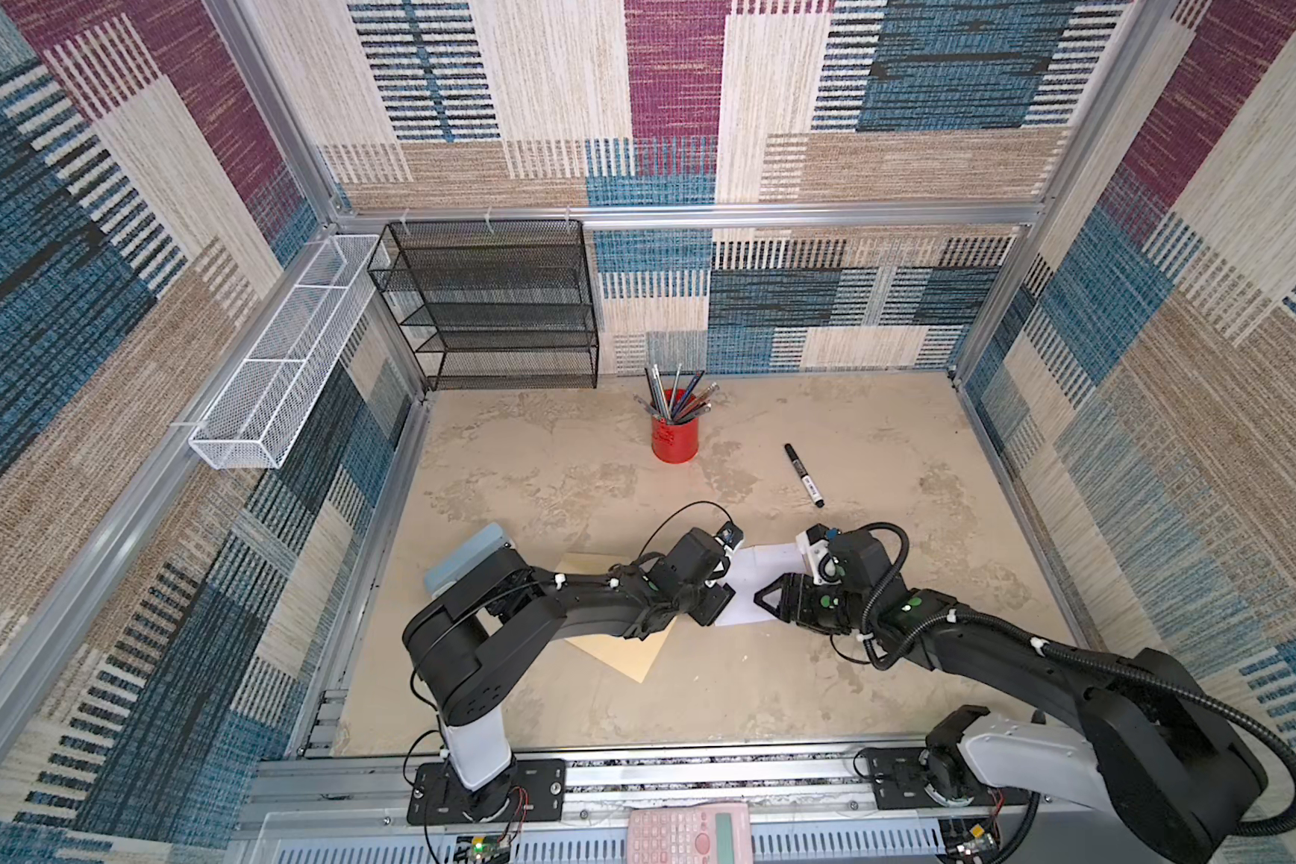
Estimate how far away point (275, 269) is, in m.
0.821
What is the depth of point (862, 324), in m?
1.181
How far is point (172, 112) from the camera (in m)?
0.653
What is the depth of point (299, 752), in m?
0.820
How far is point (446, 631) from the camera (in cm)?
48.9
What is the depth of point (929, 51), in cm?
78.2
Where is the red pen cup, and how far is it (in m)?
(674, 441), 1.036 m
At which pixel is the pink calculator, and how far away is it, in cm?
(683, 834), 70.7 cm
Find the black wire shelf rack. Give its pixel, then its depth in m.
(478, 304), 1.105 m
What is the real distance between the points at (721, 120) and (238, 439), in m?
0.790
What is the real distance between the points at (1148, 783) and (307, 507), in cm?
103.7
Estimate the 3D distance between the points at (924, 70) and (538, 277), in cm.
70.4
